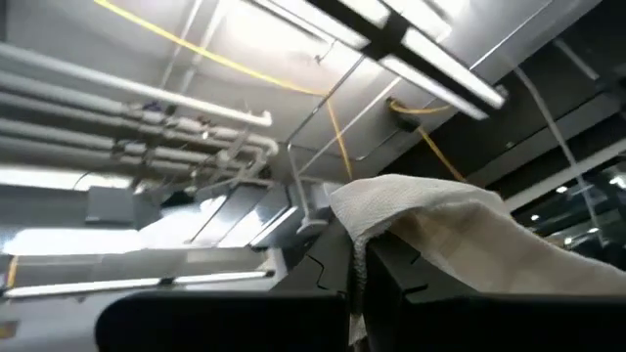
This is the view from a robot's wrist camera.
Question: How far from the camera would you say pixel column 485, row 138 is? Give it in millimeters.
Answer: That's 3820 mm.

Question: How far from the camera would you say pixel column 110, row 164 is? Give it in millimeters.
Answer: That's 3222 mm.

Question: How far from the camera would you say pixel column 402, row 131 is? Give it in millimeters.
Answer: That's 4094 mm.

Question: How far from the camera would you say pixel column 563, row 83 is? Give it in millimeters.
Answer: That's 3359 mm.

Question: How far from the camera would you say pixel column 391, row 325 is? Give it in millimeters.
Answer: That's 65 mm.

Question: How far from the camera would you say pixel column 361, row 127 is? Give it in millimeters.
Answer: That's 3874 mm.

